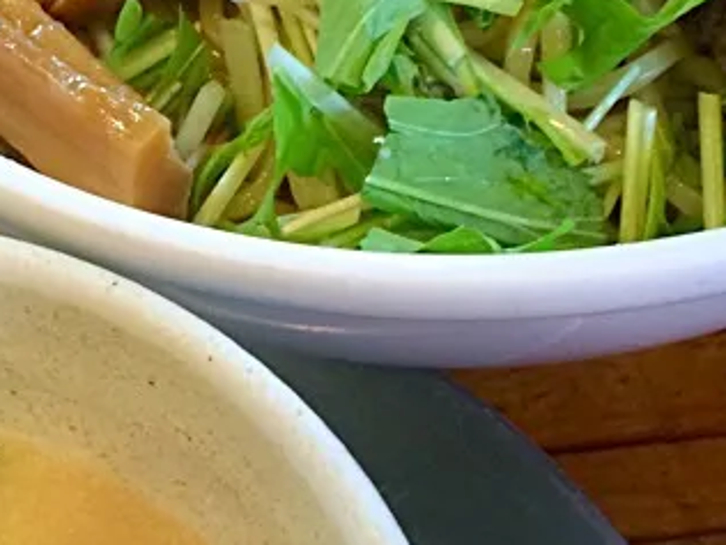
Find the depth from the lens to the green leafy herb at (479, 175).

approximately 33.9 cm

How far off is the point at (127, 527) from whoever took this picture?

approximately 32.3 cm

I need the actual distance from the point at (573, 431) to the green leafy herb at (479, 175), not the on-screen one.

approximately 5.2 cm

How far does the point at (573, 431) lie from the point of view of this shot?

approximately 37.0 cm

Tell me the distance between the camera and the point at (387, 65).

approximately 34.5 cm

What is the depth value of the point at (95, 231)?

approximately 31.4 cm

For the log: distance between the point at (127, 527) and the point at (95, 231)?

approximately 4.0 cm

